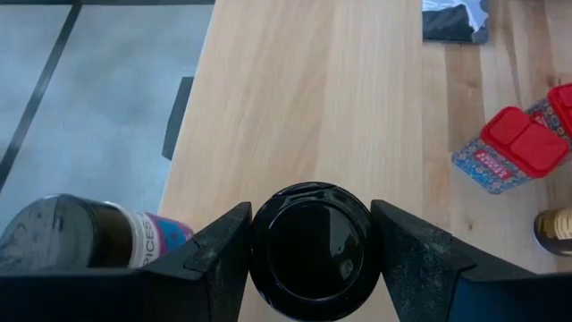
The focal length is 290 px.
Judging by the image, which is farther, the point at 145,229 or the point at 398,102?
the point at 398,102

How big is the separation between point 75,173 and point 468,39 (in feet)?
5.362

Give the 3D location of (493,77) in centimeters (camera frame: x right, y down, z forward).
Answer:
(27.3, -11.4, 37.9)

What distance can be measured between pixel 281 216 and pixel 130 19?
2.023 metres

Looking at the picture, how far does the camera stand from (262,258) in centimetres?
9.0

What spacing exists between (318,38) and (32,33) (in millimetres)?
2291

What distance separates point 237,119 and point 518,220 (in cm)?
32.7

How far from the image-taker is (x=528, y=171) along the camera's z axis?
0.263m

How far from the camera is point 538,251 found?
1.011 feet

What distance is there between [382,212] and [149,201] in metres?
1.365

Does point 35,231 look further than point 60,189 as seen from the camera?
No

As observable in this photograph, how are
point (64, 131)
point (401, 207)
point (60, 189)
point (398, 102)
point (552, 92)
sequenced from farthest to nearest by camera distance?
point (64, 131) > point (60, 189) > point (552, 92) > point (398, 102) > point (401, 207)

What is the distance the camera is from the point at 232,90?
0.258m

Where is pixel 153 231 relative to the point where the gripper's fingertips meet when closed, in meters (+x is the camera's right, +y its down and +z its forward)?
(-0.078, 0.015, 0.037)

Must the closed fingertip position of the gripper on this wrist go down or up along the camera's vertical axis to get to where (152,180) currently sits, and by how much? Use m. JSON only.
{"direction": "down", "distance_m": 0.057}

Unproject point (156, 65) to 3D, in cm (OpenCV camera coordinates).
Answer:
(-69.9, -52.1, 153.3)

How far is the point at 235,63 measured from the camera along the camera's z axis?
0.267 metres

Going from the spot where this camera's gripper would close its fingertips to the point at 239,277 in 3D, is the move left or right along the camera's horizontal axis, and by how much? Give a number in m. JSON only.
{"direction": "left", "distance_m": 0.022}

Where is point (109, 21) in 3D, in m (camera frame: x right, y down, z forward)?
(-1.059, -0.844, 1.696)

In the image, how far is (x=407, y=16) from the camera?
0.254 m

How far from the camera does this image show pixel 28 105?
5.166 feet

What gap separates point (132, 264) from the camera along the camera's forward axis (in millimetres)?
132

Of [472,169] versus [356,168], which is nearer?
[356,168]

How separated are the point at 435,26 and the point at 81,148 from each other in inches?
63.40

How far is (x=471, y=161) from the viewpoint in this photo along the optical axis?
321 mm

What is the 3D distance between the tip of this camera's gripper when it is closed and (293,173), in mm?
115

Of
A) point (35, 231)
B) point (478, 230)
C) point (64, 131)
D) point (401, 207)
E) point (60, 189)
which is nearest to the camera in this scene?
point (35, 231)
